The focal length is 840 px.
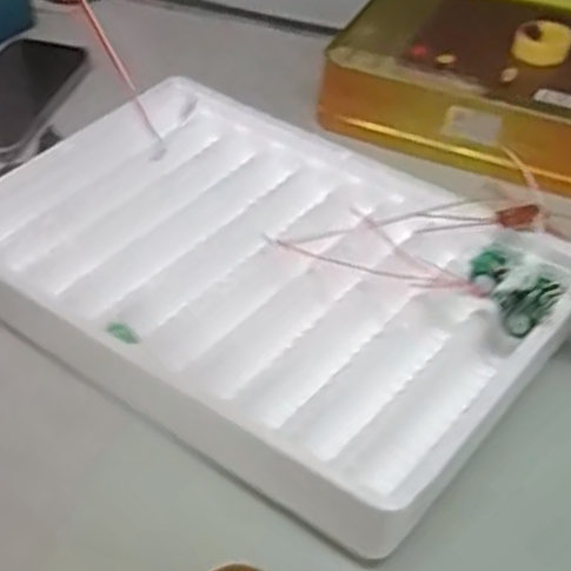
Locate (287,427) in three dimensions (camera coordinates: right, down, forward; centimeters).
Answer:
(0.1, 7.4, 43.3)

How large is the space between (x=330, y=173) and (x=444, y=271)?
114mm

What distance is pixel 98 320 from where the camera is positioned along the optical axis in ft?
1.57

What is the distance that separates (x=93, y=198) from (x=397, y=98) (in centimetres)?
24.9

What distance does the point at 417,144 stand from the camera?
0.67 metres

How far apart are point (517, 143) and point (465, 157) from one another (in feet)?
0.12

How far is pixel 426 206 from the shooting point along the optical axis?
582 mm

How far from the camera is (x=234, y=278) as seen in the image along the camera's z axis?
51.7 centimetres

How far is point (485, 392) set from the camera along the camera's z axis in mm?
446

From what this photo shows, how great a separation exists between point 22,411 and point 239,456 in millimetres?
132

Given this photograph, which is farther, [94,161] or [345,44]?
[345,44]

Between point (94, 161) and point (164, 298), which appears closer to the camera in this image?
point (164, 298)

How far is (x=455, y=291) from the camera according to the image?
0.53 m

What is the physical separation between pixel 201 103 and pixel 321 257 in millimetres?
183

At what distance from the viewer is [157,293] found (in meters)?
0.50

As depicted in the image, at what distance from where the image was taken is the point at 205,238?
1.775 ft

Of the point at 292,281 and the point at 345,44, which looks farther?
the point at 345,44

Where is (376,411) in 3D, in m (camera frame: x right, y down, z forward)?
(0.048, 0.067, 0.447)

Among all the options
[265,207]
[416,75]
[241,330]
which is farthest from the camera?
[416,75]

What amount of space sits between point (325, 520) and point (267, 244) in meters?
0.20

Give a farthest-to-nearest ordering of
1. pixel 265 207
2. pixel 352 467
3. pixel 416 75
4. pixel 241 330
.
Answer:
pixel 416 75, pixel 265 207, pixel 241 330, pixel 352 467

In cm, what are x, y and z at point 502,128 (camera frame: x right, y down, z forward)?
(15.1, -10.8, 64.3)

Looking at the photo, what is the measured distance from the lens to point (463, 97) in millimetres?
654
